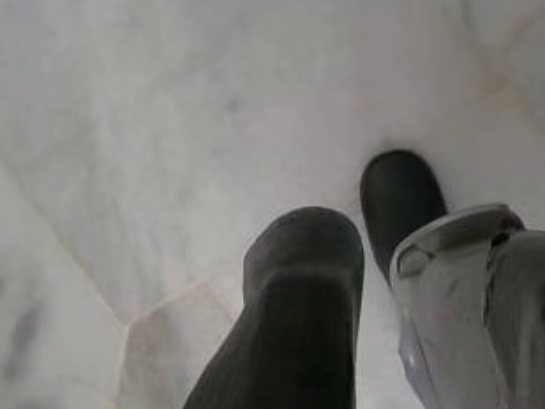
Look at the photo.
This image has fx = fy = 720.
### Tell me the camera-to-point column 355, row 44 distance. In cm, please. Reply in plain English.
Close to 61.0 centimetres.

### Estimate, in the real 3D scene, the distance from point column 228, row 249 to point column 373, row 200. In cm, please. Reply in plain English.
It's about 14.0 centimetres.

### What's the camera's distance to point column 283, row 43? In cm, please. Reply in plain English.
Depth: 61.9 centimetres.

